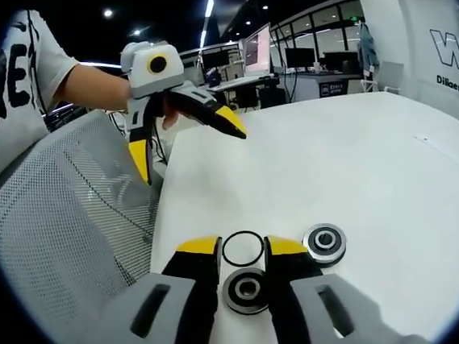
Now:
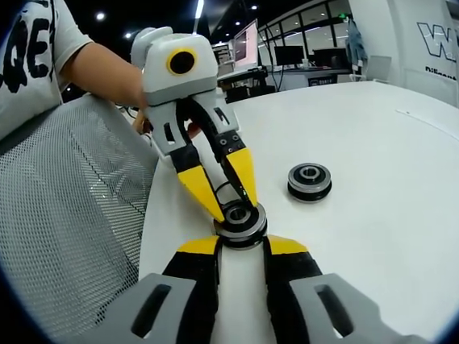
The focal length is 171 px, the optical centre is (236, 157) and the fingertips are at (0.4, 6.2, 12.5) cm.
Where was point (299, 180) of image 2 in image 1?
[315, 249]
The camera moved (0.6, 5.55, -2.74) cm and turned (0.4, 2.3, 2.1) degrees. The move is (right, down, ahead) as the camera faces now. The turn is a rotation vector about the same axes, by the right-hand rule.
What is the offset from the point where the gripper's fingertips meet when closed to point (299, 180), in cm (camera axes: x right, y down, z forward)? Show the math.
Same point in image 1: (315, 249)
Lens distortion: too large to triangulate
Depth: about 14.9 cm
Right of the camera: about 5.8 cm
Down from the camera: about 2.1 cm
Offset = (right, down, depth) - fingertips = (5.8, 2.1, 14.9) - (0.4, 6.2, 12.5) = (5.4, -4.1, 2.4) cm
Between the fingers? no
